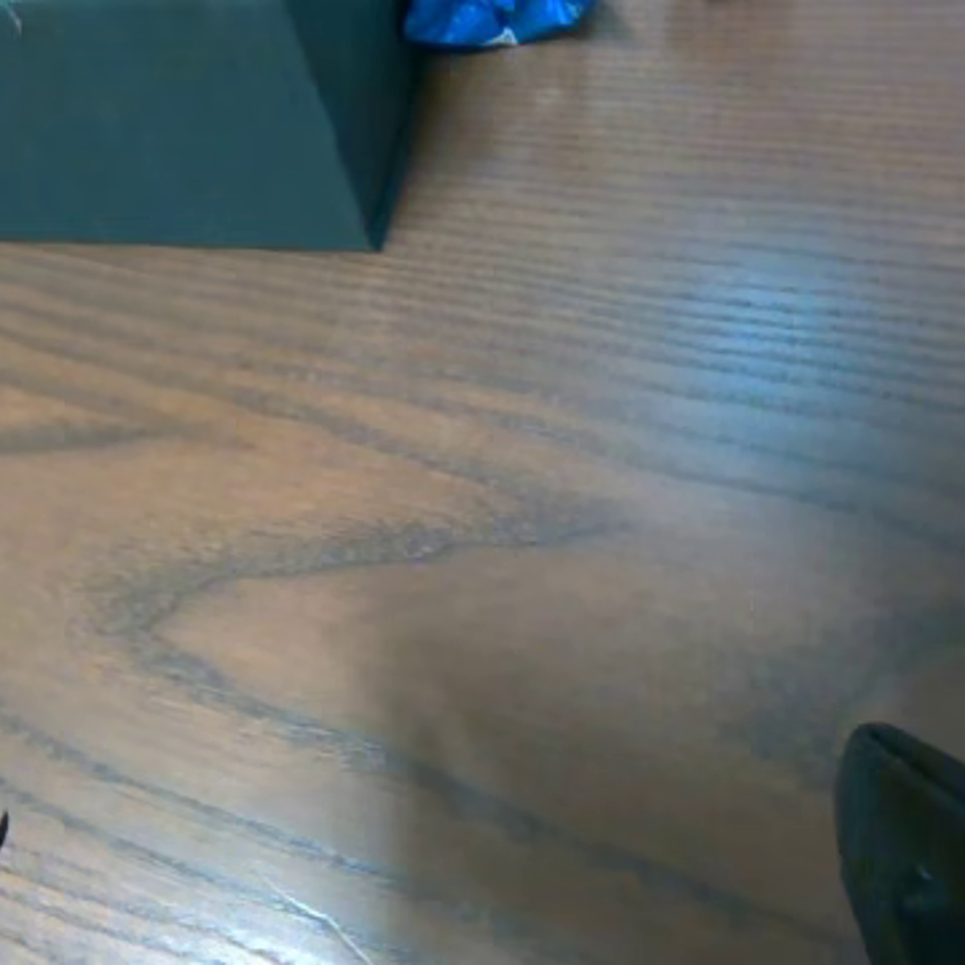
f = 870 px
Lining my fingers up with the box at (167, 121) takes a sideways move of 53 millimeters left.
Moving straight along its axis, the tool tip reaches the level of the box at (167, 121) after 138 millimeters.
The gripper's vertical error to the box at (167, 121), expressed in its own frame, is 63 millimeters up.
